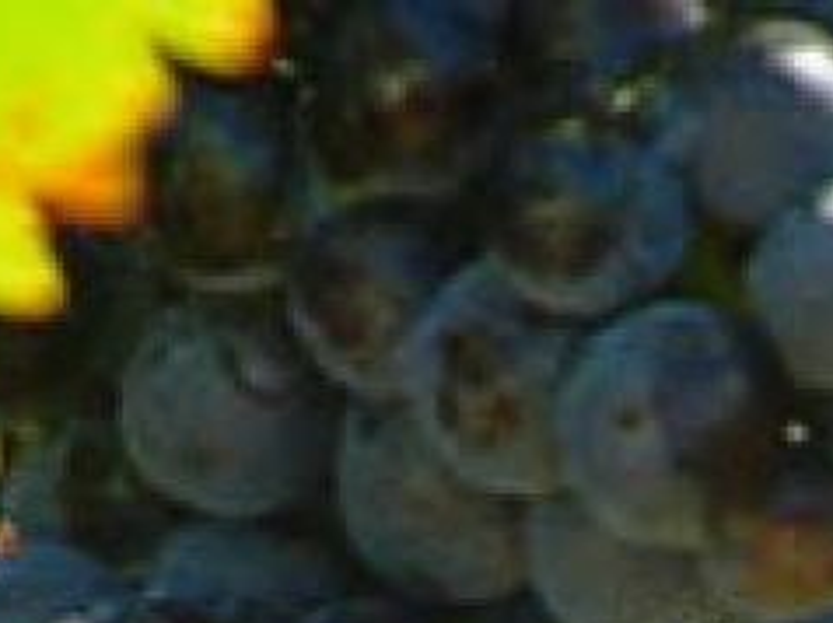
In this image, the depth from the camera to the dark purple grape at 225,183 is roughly 666 mm.
